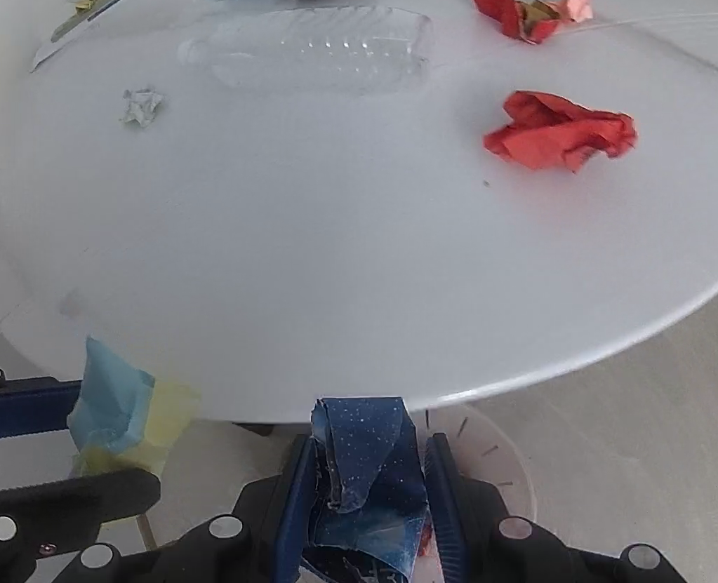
1. Please tell me the depth of the counter at (370, 243) as seen from the camera.
24.5 centimetres
2. The dark-blue wad at (370, 480) is it farther from camera than the spot at (275, 194)? Reply YES or NO.
NO
3. Please identify which of the spot at (373, 289) and the spot at (510, 464) is nearest the camera.
the spot at (373, 289)
4. Depth difference? the spot at (194, 508) vs. the spot at (539, 579).
88.2 centimetres
